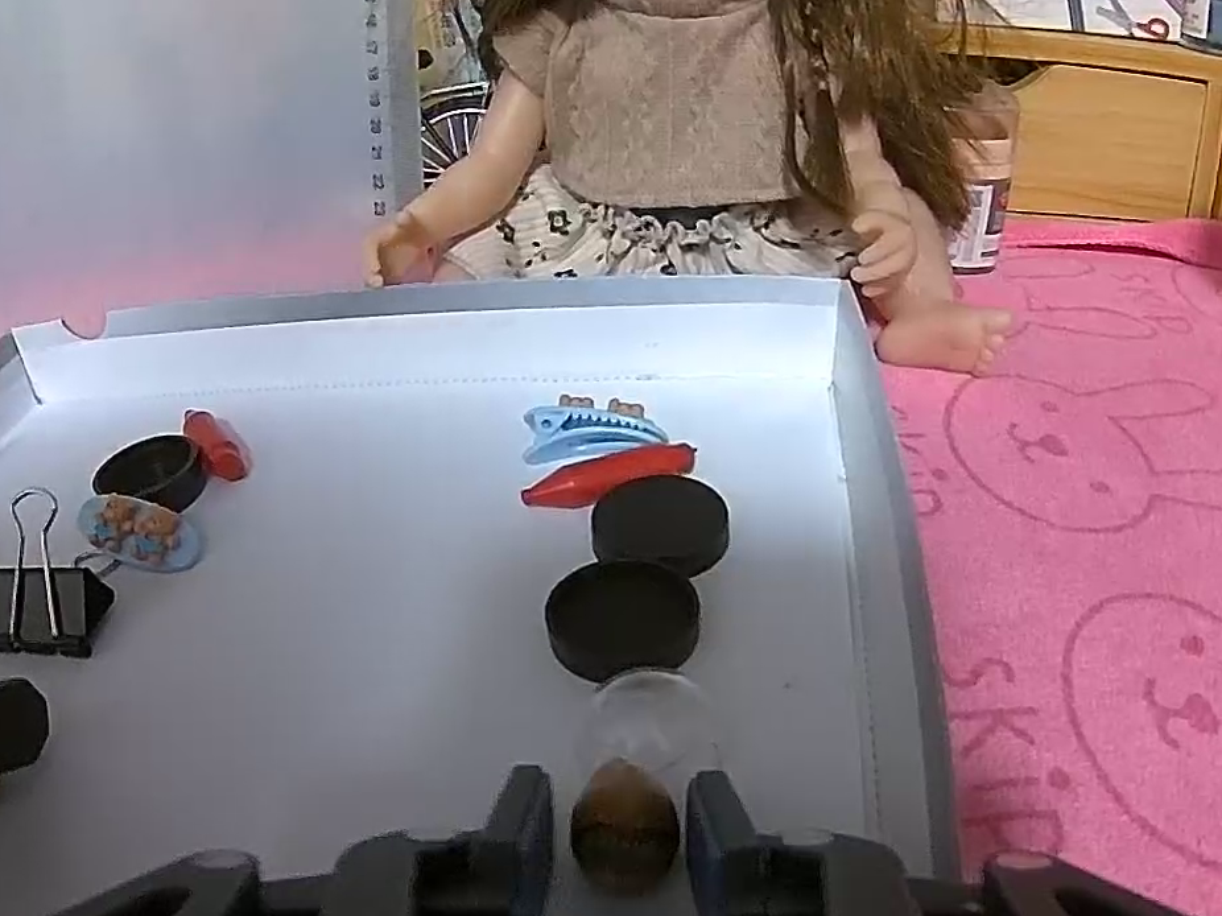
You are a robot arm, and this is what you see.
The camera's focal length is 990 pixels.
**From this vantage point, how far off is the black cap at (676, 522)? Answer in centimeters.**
The depth of the black cap at (676, 522) is 23.4 centimeters.

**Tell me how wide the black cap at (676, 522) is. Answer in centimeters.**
The width across the black cap at (676, 522) works out to 3.4 centimeters.

